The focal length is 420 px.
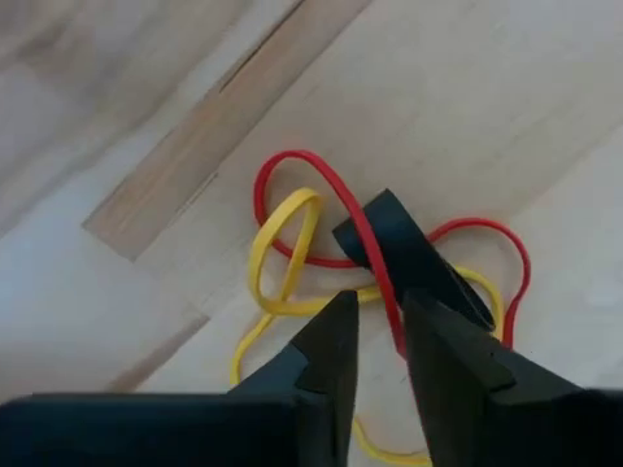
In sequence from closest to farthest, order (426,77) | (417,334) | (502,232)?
(417,334) → (426,77) → (502,232)

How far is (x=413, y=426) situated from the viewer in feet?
0.531

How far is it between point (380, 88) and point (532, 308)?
9.7cm

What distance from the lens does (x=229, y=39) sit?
102mm

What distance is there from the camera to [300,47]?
0.104m

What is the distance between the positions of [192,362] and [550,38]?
14.3 cm

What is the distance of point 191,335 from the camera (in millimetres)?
134

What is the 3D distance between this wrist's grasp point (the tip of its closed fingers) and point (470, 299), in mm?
37

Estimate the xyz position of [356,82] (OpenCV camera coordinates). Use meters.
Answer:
(0.012, -0.039, 0.109)

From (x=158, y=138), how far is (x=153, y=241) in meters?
0.029

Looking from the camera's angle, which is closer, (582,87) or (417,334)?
(417,334)

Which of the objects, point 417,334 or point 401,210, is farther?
point 401,210

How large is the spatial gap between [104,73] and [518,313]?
0.146 m

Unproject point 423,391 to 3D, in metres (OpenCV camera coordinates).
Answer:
(0.023, 0.032, 0.084)

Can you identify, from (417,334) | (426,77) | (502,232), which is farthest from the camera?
(502,232)

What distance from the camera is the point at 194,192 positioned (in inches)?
4.56

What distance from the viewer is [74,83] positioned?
0.103 meters

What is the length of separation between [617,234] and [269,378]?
0.449 feet

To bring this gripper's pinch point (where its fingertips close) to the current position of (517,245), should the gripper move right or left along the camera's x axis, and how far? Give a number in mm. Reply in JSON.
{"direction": "right", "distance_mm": 47}

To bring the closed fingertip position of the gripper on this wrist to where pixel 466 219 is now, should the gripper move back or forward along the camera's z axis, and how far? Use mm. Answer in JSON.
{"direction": "forward", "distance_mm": 19}

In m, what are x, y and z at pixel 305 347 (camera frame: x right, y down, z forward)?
(-0.001, 0.019, 0.072)

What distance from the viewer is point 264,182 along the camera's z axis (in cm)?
11.5

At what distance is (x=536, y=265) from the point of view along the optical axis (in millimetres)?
138

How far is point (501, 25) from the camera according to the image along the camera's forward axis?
107 mm

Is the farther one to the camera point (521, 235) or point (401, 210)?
point (521, 235)

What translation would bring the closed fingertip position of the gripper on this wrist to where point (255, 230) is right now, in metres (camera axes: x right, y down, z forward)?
(-0.035, -0.021, 0.014)

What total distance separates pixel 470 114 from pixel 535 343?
0.093 metres
